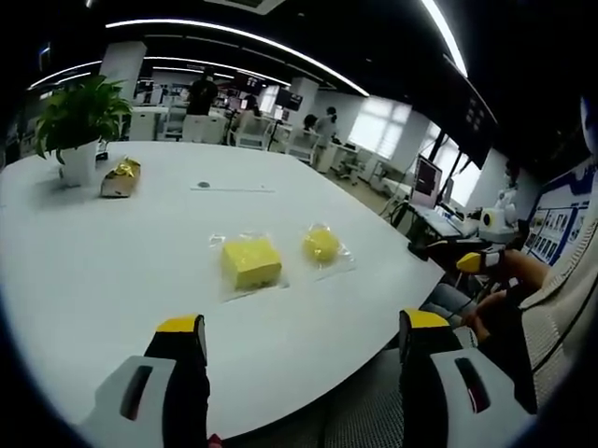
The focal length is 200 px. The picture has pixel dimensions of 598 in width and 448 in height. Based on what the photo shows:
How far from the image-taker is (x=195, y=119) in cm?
224.6

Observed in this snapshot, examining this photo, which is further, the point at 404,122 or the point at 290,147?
the point at 404,122

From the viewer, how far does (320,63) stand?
3.537m

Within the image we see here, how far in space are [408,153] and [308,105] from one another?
151.28 inches

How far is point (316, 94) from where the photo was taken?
20.074ft

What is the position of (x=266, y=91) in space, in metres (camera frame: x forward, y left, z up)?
(5.778, 1.270, 4.668)

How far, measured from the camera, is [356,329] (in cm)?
30.1

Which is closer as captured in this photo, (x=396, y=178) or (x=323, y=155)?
(x=323, y=155)

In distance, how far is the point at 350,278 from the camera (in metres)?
0.422

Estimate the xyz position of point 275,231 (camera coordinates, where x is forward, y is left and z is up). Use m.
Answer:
(0.483, 0.068, -0.017)

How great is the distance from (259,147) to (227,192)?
2.636 metres

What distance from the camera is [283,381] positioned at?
193 mm

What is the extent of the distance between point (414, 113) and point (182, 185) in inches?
219.18

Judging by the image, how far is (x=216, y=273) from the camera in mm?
308

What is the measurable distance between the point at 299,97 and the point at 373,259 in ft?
12.958

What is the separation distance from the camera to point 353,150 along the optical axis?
4783 millimetres

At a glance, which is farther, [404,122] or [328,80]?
[328,80]

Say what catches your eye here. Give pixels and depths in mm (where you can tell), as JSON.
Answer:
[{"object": "potted plant", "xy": [80, 117]}, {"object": "white table", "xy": [102, 271]}, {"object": "round block", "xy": [320, 245], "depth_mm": 427}, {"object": "square block", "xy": [250, 261], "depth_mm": 308}, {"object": "gold packet", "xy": [121, 178]}]
